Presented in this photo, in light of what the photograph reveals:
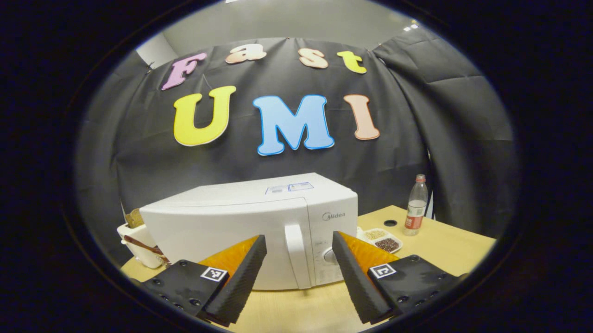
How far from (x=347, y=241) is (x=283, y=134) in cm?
63.4

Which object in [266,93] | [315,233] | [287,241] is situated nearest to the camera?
[287,241]

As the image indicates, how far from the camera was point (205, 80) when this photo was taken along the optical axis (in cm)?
56.1

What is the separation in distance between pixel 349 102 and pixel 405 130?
42.2 cm

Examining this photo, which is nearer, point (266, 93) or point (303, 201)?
point (303, 201)

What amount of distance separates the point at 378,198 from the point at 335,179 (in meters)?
0.284

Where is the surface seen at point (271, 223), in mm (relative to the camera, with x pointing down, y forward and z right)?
(84, 193, -35)

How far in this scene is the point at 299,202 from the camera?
0.651 feet

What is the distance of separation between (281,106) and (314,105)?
17.1 cm

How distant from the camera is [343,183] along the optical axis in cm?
71.3

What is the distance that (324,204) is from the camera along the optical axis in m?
0.196

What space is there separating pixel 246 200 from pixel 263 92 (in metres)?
0.651

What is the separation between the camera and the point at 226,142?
24.21 inches

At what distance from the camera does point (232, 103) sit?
0.604 metres

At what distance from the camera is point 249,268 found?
0.264 feet

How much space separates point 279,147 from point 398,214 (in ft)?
2.190

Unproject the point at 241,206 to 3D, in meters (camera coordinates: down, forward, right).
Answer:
(0.059, 0.196, -0.079)

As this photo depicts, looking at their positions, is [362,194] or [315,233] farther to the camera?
[362,194]

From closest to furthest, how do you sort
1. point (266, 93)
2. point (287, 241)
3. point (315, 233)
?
1. point (287, 241)
2. point (315, 233)
3. point (266, 93)

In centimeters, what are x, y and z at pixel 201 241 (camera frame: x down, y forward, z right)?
(13.5, 18.4, -16.0)

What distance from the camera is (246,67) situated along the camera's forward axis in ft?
1.948

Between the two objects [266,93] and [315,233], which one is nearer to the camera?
[315,233]

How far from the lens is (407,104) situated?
73.3 centimetres
